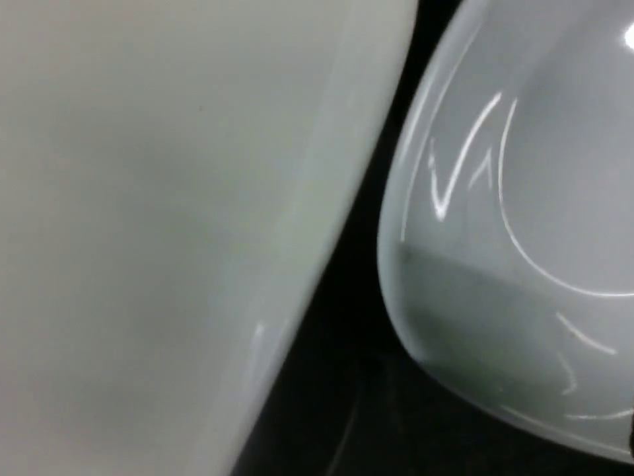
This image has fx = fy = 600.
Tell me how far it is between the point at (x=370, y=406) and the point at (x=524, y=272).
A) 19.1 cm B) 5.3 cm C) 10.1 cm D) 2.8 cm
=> B
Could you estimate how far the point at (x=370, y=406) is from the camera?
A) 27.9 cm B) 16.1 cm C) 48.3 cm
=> B
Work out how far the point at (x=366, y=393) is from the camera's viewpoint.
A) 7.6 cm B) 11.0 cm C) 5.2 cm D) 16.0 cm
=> D
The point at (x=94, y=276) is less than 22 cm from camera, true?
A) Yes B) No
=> A
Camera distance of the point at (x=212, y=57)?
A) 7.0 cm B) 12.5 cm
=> B
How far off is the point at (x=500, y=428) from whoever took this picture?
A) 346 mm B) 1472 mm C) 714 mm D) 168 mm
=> D
